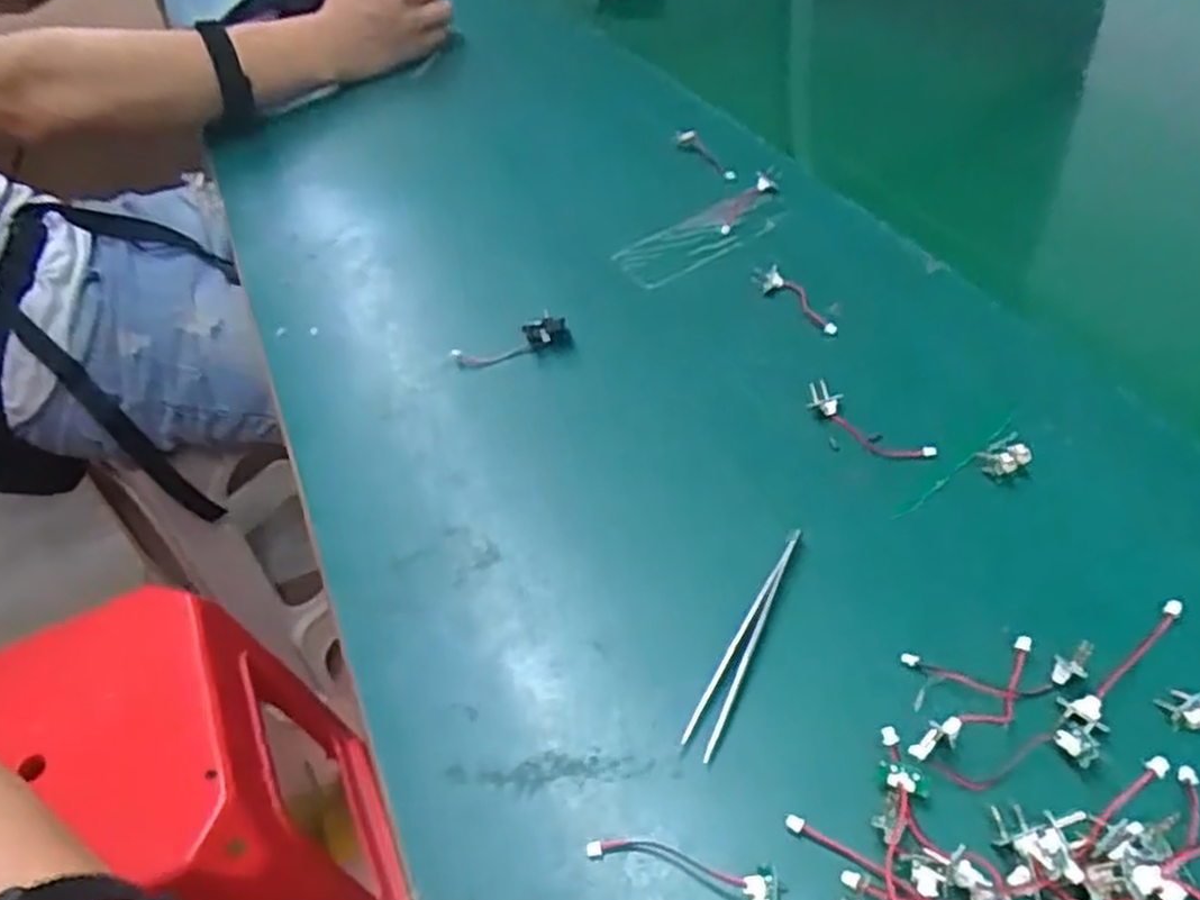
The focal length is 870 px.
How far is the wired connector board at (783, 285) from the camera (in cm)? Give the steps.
Edge pixels: (759, 272), (836, 336)
Actual span across the line of sight ≈ 5.1 cm
Span in the image = sqrt((836 - 759)^2 + (336 - 272)^2) = 100 px
Depth = focal length * actual span / span in the image = 870 * 5.1 / 100 = 44.4 cm
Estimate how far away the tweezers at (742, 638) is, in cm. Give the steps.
Edge pixels: (802, 532), (702, 754)
Actual span across the line of sight ≈ 9.1 cm
Span in the image = sqrt((802 - 702)^2 + (754 - 532)^2) = 243 px
Depth = focal length * actual span / span in the image = 870 * 9.1 / 243 = 32.6 cm
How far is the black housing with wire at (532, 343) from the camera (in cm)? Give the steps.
Edge pixels: (450, 357), (570, 328)
Actual span across the line of sight ≈ 6.5 cm
Span in the image = sqrt((570 - 450)^2 + (357 - 328)^2) = 123 px
Depth = focal length * actual span / span in the image = 870 * 6.5 / 123 = 46.0 cm
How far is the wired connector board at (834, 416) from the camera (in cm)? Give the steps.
Edge pixels: (809, 385), (935, 459)
Actual span across the line of sight ≈ 6.3 cm
Span in the image = sqrt((935 - 809)^2 + (459 - 385)^2) = 146 px
Depth = focal length * actual span / span in the image = 870 * 6.3 / 146 = 37.5 cm
